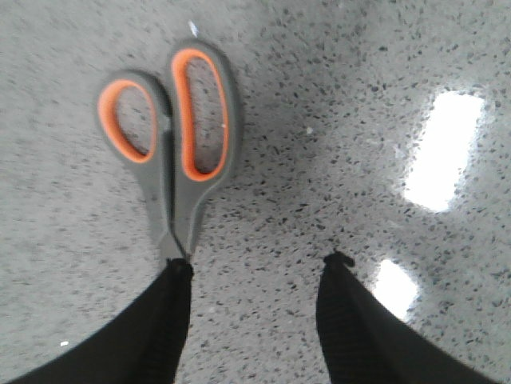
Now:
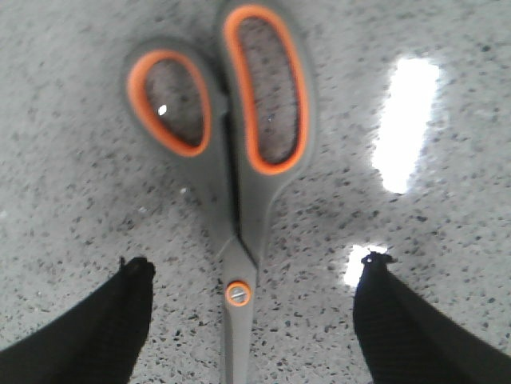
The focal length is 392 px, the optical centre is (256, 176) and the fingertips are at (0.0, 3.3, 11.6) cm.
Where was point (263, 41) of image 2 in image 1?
[206, 75]
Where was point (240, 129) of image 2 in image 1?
[178, 143]
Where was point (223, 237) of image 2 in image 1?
[159, 230]
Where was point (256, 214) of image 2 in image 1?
[185, 213]
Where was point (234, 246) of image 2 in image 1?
[168, 238]
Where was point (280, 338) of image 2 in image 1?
[204, 322]
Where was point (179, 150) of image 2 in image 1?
[132, 158]
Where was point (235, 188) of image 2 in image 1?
[172, 191]
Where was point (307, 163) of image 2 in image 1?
[228, 174]
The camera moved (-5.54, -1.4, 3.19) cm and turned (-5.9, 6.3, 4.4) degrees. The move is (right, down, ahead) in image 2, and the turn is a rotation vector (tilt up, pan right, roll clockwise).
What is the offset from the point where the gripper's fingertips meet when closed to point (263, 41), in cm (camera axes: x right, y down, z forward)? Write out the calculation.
Match in image 1: (206, 75)
Lens distortion: small
Corrected for the turn = (206, 75) rotated by (5.9, -6.3, -4.4) degrees = (149, 34)
Disparity in x = 149 - 263 = -114 px
Pixels from centre = 149 - 256 = -107 px
Depth = (focal length * move right - pixels from centre * move ahead) / disparity = (392 * (-5.54) - (-107) * 3.19) / (-114) = (-2171.68 - (-341.33)) / (-114) = -1830.35 / (-114) = 16.1 cm
Right of the camera = (x - centre x) * depth / focal length = (263 - 256) * 16.1 / 392 = 0.3 cm
Down from the camera = (y - centre y) * depth / focal length = (41 - 176) * 16.1 / 392 = -5.5 cm
From the fingertips = (right, down, depth) - fingertips = (0.3, -5.5, 16.1) - (0.0, 3.3, 11.6) = (0.3, -8.8, 4.5) cm
Between the fingers? no
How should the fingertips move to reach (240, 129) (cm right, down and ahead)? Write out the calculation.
Match in image 1: (178, 143)
Lens distortion: small
Corrected for the turn = (178, 143) rotated by (5.9, -6.3, -4.4) degrees = (127, 108)
Disparity in x = 127 - 240 = -113 px
Pixels from centre = 127 - 256 = -129 px
Depth = (focal length * move right - pixels from centre * move ahead) / disparity = (392 * (-5.54) - (-129) * 3.19) / (-113) = (-2171.68 - (-411.51)) / (-113) = -1760.17 / (-113) = 15.6 cm
Right of the camera = (x - centre x) * depth / focal length = (240 - 256) * 15.6 / 392 = -0.6 cm
Down from the camera = (y - centre y) * depth / focal length = (129 - 176) * 15.6 / 392 = -1.9 cm
From the fingertips = (right, down, depth) - fingertips = (-0.6, -1.9, 15.6) - (0.0, 3.3, 11.6) = (-0.6, -5.2, 4.0) cm
Between the fingers? no
